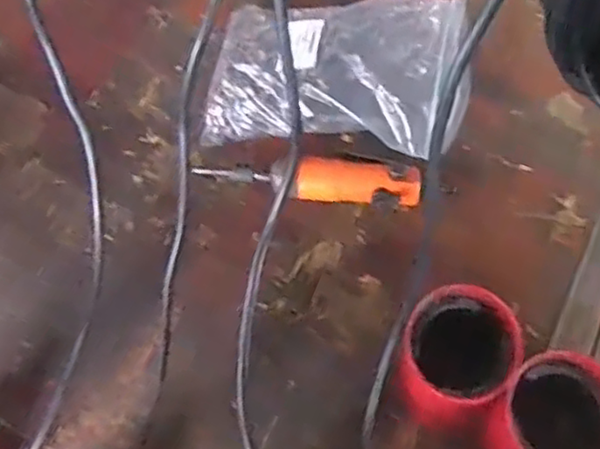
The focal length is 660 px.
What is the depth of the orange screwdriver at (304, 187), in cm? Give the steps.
Edge pixels: (192, 171), (421, 187)
Actual size parallel to the image plane ≈ 22.2 cm
Apparent size = √((421 - 192)² + (187 - 171)²) = 230 px
Distance = focal length · actual size / apparent size = 660 · 22.2 / 230 = 63.7 cm
